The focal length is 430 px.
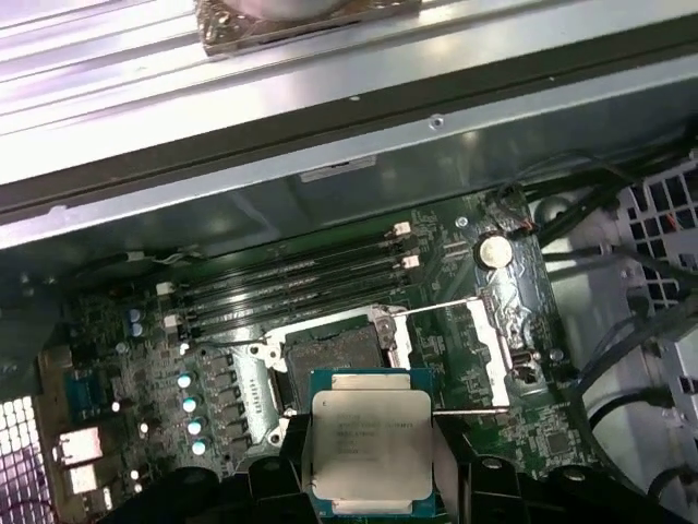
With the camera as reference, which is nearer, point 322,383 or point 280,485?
point 280,485

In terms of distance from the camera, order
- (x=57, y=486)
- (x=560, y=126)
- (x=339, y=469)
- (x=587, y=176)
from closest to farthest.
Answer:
(x=339, y=469), (x=560, y=126), (x=57, y=486), (x=587, y=176)

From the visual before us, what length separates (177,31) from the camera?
313 millimetres

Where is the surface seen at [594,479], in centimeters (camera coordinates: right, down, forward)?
(6.0, 5.2, 10.4)

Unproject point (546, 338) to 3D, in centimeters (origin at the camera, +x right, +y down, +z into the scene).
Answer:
(12.5, 4.5, 26.8)

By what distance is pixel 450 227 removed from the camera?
274 millimetres

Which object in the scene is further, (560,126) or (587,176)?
(587,176)

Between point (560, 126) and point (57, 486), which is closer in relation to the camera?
point (560, 126)

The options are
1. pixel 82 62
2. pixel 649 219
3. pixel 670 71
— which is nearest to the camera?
pixel 670 71

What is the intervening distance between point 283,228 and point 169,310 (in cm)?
8.5

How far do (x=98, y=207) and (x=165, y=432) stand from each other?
190 millimetres

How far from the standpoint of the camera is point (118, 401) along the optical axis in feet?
0.872

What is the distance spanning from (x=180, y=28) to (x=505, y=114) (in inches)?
11.08

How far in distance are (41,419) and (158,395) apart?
0.199 ft

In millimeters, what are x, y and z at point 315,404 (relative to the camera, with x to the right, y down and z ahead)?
(-11, 49, 155)

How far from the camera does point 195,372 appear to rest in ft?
0.887

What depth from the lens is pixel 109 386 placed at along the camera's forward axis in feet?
0.889

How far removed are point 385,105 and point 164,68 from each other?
25.2 centimetres

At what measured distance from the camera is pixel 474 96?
0.127 metres

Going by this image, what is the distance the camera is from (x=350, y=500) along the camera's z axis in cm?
15.3

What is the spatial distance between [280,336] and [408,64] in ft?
0.681

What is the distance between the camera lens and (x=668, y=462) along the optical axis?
0.900 ft

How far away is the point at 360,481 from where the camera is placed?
15.3 centimetres
